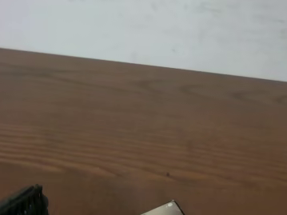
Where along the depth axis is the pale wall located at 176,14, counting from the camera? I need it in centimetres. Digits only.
55.1

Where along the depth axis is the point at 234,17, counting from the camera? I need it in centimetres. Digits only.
54.2

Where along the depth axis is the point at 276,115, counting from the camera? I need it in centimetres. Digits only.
46.2

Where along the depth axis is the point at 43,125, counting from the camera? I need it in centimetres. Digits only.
39.4

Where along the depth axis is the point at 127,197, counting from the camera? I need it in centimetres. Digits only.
29.4

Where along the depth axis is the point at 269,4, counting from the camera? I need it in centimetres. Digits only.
52.3

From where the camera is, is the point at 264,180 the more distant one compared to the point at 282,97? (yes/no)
No

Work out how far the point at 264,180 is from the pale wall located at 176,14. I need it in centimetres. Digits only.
38.3

